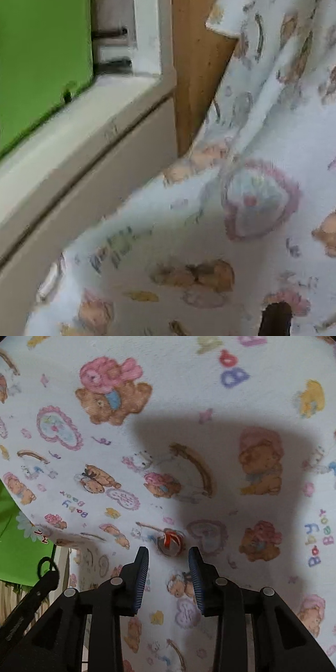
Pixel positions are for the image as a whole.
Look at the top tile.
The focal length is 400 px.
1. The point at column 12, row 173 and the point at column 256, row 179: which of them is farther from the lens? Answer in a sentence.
It's the point at column 12, row 173.
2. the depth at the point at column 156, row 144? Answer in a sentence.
It's about 46.8 cm away.
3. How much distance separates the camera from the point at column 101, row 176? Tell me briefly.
Roughly 38.0 cm from the viewpoint.
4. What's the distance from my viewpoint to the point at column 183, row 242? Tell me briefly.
15.9 cm, roughly.
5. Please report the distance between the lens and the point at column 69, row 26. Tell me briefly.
Roughly 35.7 cm from the viewpoint.
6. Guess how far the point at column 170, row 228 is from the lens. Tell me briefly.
Somewhere near 18.1 cm.
